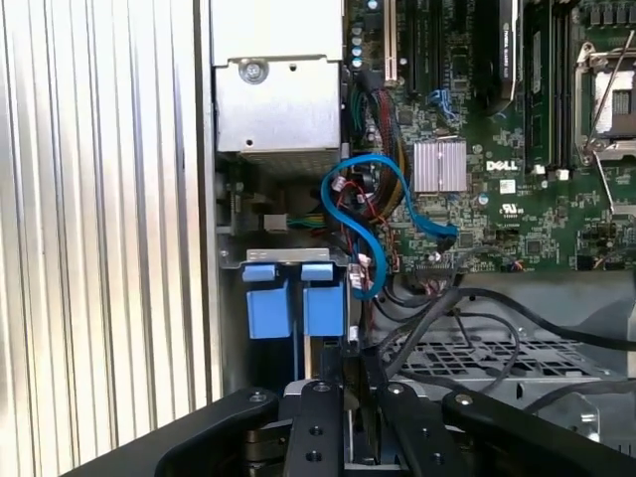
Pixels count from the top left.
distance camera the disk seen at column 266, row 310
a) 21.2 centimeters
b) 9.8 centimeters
a) 21.2 centimeters
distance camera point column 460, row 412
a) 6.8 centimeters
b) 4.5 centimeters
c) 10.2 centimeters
c) 10.2 centimeters
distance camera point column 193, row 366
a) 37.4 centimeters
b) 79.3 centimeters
a) 37.4 centimeters
